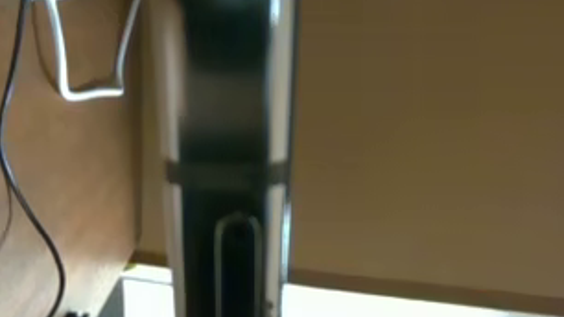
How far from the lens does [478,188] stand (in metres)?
0.89

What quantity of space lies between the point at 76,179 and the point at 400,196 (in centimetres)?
48.2

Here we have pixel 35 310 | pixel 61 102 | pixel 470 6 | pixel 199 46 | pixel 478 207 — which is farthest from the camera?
pixel 478 207

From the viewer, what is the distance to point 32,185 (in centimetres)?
50.3

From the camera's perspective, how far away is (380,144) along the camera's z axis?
0.87 metres

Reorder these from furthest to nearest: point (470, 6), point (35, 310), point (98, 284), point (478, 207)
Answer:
point (478, 207) > point (470, 6) > point (98, 284) > point (35, 310)

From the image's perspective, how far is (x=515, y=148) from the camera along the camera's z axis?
873 mm

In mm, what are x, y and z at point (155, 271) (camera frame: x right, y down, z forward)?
(-201, 180, 929)

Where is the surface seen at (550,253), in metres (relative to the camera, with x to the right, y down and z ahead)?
(0.404, 0.145, 0.919)

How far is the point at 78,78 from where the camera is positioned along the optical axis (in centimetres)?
60.2

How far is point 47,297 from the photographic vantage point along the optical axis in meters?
0.54

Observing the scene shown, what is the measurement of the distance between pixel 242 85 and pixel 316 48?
2.640ft

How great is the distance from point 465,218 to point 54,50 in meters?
0.63

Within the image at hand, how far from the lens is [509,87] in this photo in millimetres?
848

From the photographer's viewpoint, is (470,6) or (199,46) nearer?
(199,46)

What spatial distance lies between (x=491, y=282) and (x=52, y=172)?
68.6 cm

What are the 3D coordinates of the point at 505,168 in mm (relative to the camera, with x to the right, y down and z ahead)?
(320, 16, 881)

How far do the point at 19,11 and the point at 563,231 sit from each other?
797mm

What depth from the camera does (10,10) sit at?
1.470 feet

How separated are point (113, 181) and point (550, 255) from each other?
0.65 metres

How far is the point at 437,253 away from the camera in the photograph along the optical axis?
92.1 cm

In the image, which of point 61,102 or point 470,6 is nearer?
point 61,102
